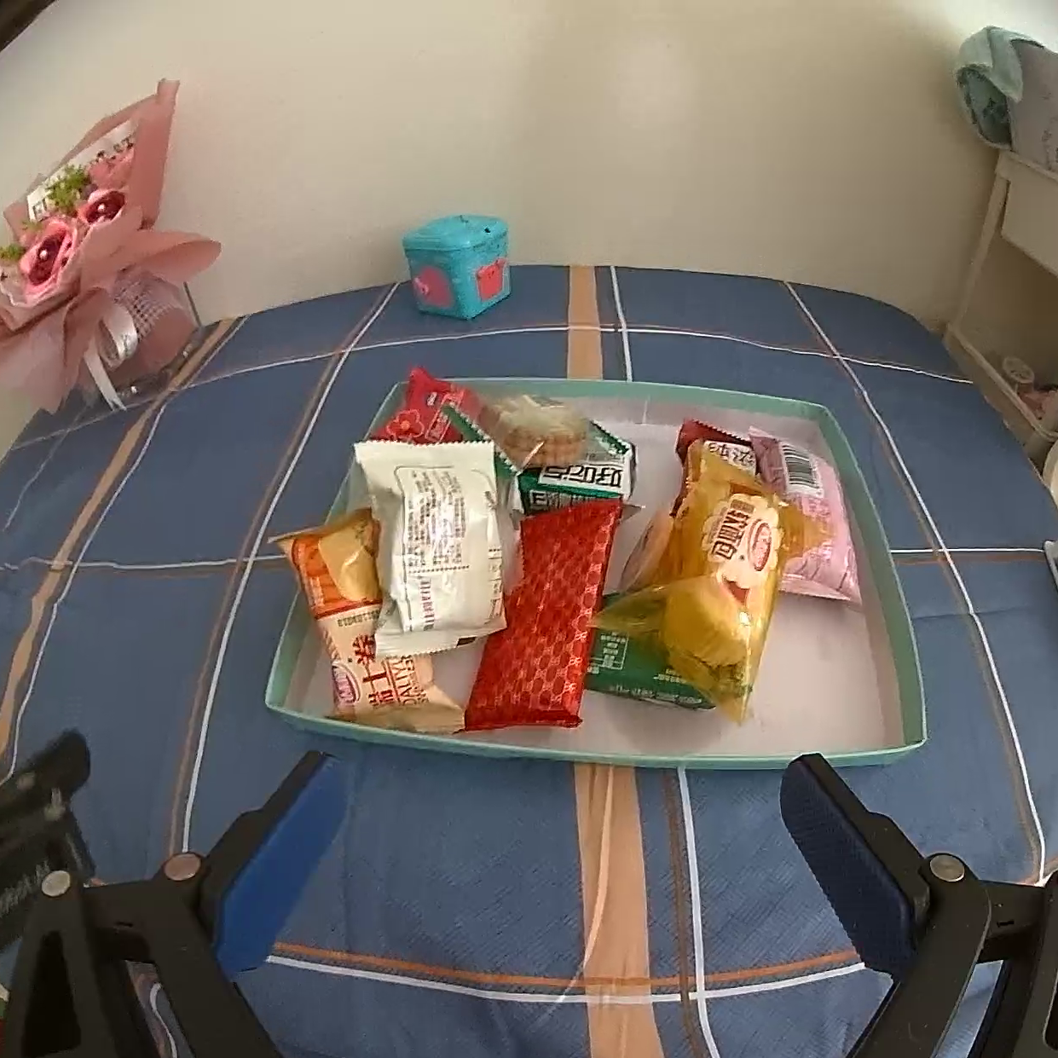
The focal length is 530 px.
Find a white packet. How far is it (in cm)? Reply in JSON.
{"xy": [433, 494], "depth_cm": 19.3}
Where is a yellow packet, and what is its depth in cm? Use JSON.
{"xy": [390, 690], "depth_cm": 19.7}
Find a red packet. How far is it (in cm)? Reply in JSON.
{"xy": [533, 667], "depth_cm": 20.8}
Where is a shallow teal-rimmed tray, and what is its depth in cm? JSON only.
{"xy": [841, 690], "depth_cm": 22.3}
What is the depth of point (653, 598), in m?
0.20
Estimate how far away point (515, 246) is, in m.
0.46
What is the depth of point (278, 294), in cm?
47.6
